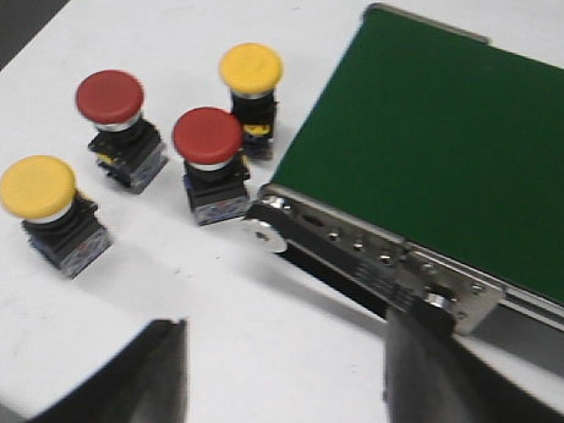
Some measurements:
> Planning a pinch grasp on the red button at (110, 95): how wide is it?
3.7cm
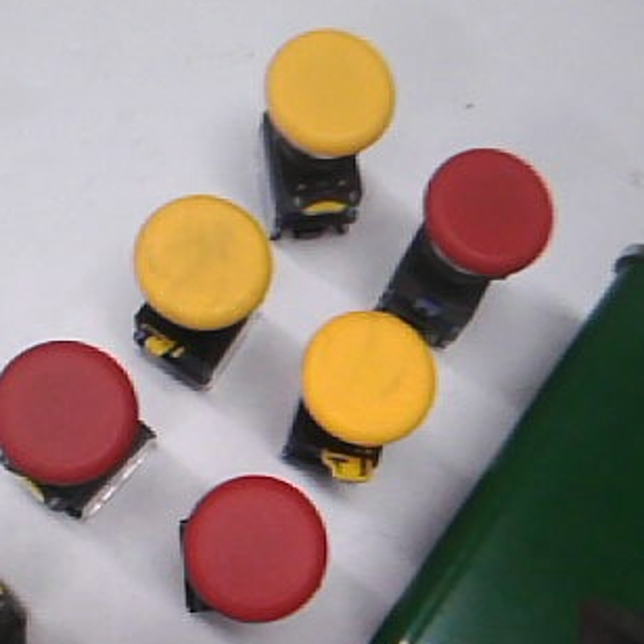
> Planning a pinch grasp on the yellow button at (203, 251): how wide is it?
3.7cm
